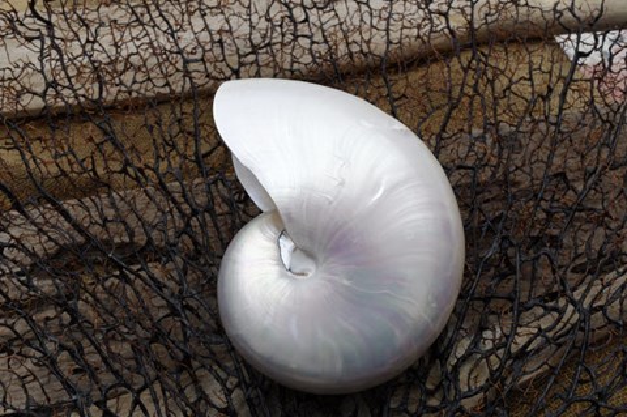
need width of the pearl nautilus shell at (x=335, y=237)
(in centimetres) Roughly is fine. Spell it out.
Eleven centimetres.
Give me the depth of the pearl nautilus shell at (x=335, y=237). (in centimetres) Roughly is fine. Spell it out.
Sixty-five centimetres.
